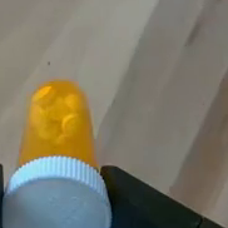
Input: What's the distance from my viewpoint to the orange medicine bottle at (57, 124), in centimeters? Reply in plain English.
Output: Depth: 11.2cm.
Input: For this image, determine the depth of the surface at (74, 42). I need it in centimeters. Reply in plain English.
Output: Roughly 19.9cm.
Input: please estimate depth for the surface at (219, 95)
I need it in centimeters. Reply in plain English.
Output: 37.8cm from the camera.
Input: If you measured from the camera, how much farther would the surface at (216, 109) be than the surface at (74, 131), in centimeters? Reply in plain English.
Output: About 26.8cm further away.
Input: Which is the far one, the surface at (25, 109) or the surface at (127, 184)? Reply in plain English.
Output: The surface at (25, 109).
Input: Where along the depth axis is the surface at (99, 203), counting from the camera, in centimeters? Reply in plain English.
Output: 9.0cm, roughly.
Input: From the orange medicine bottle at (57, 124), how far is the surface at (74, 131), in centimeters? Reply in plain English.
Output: About 0.5cm, straight-line.
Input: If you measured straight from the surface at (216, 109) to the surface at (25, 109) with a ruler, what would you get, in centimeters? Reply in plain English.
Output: The distance is about 22.2cm.
